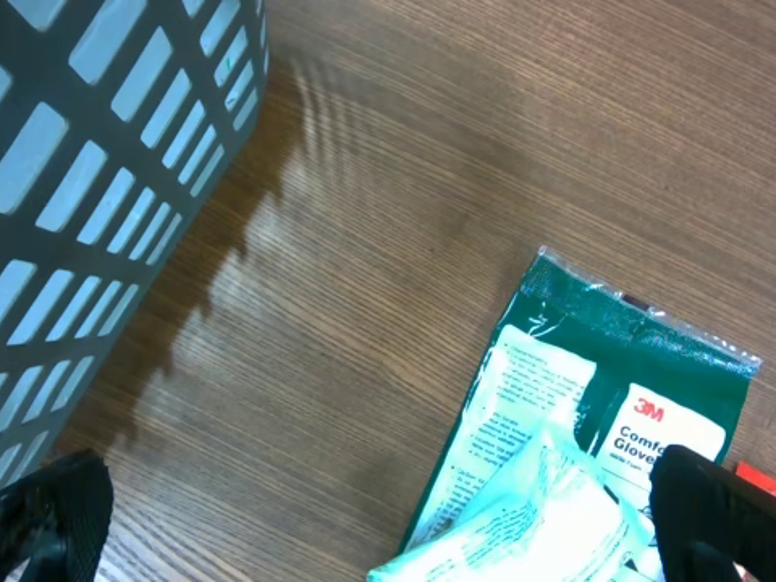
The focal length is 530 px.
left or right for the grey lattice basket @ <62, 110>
left
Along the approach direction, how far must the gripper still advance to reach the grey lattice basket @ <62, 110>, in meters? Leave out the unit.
0.055
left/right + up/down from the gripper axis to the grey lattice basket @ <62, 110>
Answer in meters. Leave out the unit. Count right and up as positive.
(-0.074, 0.057)
